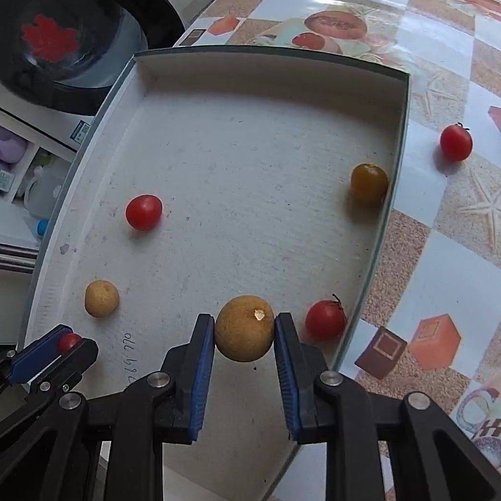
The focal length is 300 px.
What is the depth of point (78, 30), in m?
0.38
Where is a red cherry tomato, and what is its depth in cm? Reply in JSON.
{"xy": [144, 210], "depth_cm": 17.4}
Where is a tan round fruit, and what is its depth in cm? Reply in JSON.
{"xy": [245, 319], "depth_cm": 10.9}
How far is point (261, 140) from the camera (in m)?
0.18
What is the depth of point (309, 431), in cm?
6.2
